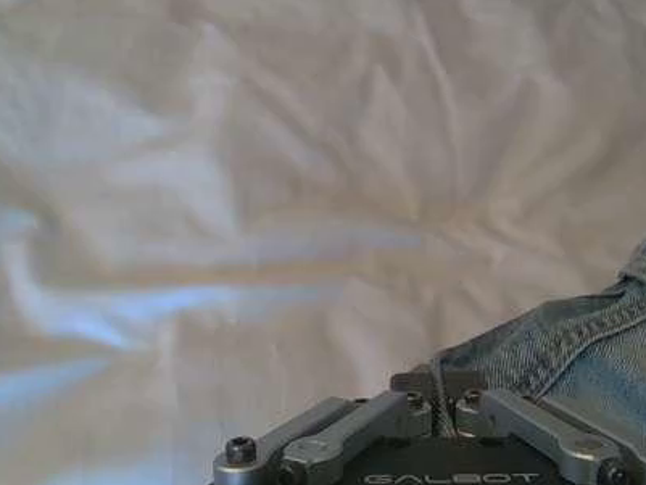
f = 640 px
Estimate the distance from the camera to the spot at pixel 244,231.

Depth: 41.5 cm.

The spot at pixel 484,47 and the spot at pixel 147,451: which is further from the camera?

The more distant is the spot at pixel 484,47.

what is distance between the spot at pixel 66,234 and the spot at pixel 147,451

Roughly 15.5 cm in a straight line.

Quick check: how far is the spot at pixel 326,258 from the spot at pixel 427,73?

It's about 25.9 cm.

